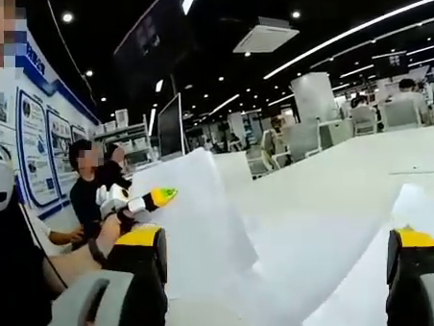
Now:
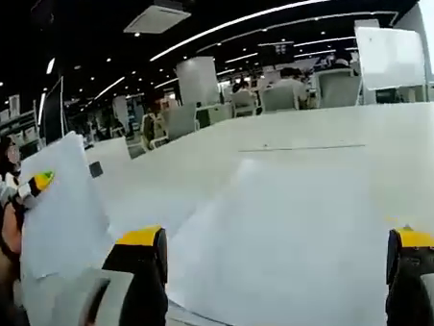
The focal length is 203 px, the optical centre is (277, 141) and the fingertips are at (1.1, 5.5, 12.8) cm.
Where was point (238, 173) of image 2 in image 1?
[400, 201]
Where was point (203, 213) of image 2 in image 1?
[373, 247]
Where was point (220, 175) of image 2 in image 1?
[375, 202]
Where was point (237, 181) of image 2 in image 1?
[402, 210]
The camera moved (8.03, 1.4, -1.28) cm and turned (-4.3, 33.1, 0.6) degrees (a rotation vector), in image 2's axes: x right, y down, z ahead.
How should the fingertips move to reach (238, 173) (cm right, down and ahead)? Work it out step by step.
Same point in image 1: (400, 201)
Lens distortion: too large to triangulate
Depth by eye ≈ 36.5 cm
Right of the camera ≈ -7.1 cm
Down from the camera ≈ 6.0 cm
From the fingertips = (right, down, depth) - fingertips = (-7.1, 6.0, 36.5) - (1.1, 5.5, 12.8) = (-8.2, 0.5, 23.7) cm
Between the fingers? no
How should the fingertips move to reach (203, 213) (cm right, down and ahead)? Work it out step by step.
Same point in image 1: (373, 247)
Lens distortion: too large to triangulate
Depth by eye ≈ 24.8 cm
Right of the camera ≈ -10.0 cm
Down from the camera ≈ 9.7 cm
From the fingertips = (right, down, depth) - fingertips = (-10.0, 9.7, 24.8) - (1.1, 5.5, 12.8) = (-11.1, 4.2, 12.0) cm
Between the fingers? no
